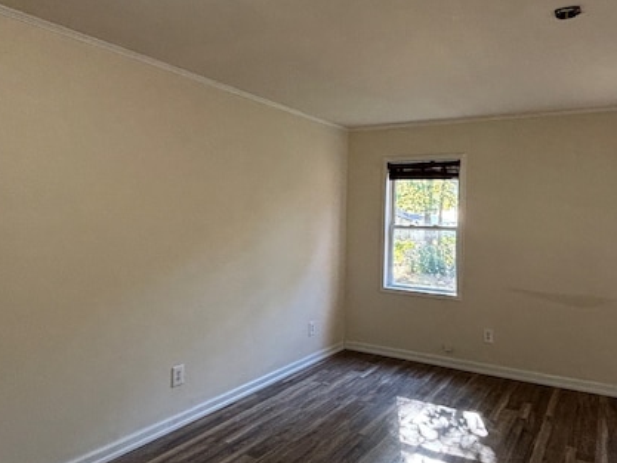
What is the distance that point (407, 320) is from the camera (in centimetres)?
467

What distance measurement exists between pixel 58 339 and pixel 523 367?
3634mm

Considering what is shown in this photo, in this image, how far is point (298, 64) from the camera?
2.94m

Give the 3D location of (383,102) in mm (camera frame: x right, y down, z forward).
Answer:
(640, -1071, 3787)

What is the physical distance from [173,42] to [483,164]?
288cm

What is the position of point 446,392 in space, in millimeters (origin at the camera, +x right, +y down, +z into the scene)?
(1161, 1351, 3756)

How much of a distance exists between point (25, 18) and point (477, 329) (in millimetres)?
4026

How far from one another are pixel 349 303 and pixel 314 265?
775mm

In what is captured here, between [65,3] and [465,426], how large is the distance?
3.39 m

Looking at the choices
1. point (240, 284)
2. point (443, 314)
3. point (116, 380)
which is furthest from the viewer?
point (443, 314)

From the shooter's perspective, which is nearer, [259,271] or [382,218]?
[259,271]

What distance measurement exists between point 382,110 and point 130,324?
264 cm

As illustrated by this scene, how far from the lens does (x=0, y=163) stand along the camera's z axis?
2.37 metres

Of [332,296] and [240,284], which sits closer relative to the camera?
[240,284]

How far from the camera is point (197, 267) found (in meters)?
3.36

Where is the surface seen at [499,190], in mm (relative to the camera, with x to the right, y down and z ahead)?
(1789, -386, 4131)

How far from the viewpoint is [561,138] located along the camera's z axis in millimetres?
3815

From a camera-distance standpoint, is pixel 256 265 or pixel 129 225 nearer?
pixel 129 225

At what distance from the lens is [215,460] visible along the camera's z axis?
9.21ft

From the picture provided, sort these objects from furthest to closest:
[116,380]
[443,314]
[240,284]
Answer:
1. [443,314]
2. [240,284]
3. [116,380]

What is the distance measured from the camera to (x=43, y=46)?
2505 mm

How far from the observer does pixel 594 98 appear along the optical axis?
132 inches

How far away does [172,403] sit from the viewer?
3215mm
